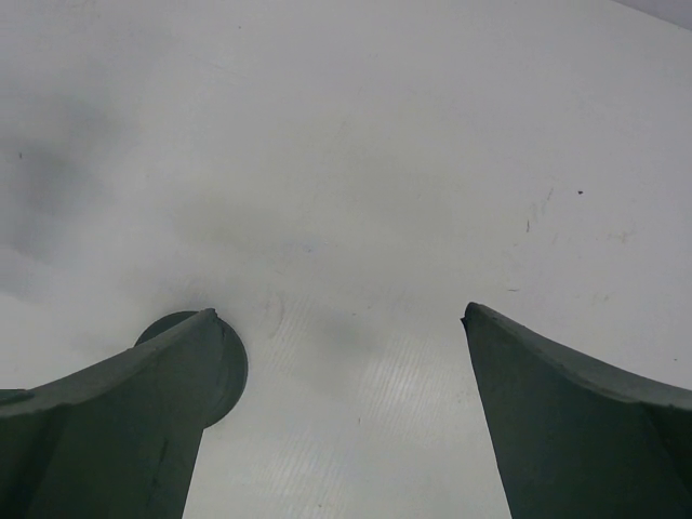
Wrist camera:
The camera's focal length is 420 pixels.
- Is distance camera to the point at column 513, row 303 smaller than 90 cm?
- yes
- Is distance camera to the point at column 321, row 125 smaller than 20 cm?
- no
- Is distance camera to the point at column 178, row 223 smaller than 90 cm?
- yes
- Is distance camera to the point at column 470, row 200 smaller than 18 cm?
- no
- Is distance camera to the point at column 248, row 416 smaller than 20 cm?
- no
